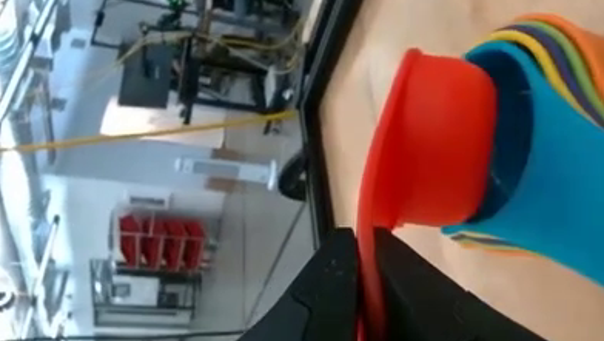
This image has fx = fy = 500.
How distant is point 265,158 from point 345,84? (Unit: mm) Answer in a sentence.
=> That's roughly 4174mm.
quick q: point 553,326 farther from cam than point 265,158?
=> nope
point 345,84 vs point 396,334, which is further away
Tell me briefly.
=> Point 345,84.
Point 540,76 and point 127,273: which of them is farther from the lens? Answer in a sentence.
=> Point 127,273 is the more distant one.
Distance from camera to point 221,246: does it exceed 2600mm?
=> yep
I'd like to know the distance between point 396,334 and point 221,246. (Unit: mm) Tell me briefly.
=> About 4744mm, straight-line.
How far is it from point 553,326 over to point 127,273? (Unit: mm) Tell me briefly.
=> Somewhere around 4732mm.
